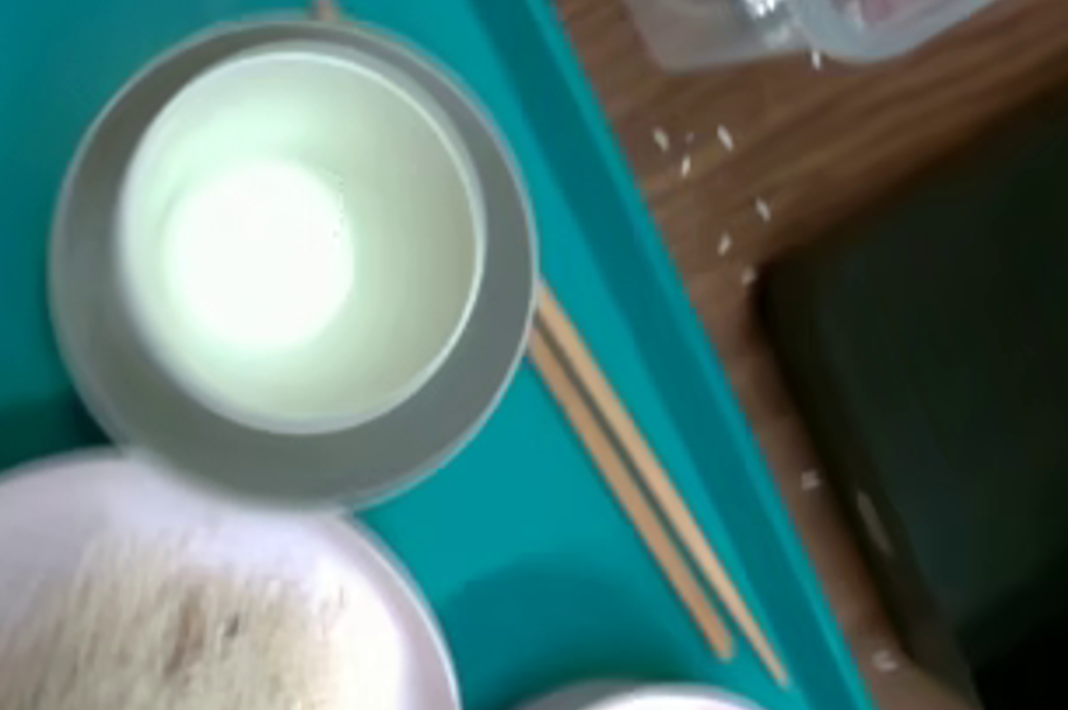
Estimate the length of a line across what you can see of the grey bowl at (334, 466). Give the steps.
Real size ≈ 11.8 cm
Edge pixels: (79, 156), (516, 364)
Apparent size = √((516 − 79)² + (364 − 156)²) = 484 px
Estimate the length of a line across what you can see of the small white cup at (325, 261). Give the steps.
Real size ≈ 7.7 cm
Edge pixels: (168, 104), (433, 369)
Apparent size = √((433 − 168)² + (369 − 104)²) = 375 px
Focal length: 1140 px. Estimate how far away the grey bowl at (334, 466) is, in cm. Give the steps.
Depth = focal length × real size ÷ apparent size = 1140 × 11.8 ÷ 484 = 27.8 cm
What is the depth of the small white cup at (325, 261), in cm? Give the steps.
Depth = focal length × real size ÷ apparent size = 1140 × 7.7 ÷ 375 = 23.4 cm
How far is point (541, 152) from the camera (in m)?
0.34
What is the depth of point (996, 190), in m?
0.38
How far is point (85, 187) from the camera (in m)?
0.26
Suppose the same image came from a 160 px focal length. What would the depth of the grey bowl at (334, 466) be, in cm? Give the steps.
Depth = focal length × real size ÷ apparent size = 160 × 11.8 ÷ 484 = 3.9 cm
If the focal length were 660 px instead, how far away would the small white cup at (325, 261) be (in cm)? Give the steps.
Depth = focal length × real size ÷ apparent size = 660 × 7.7 ÷ 375 = 13.6 cm
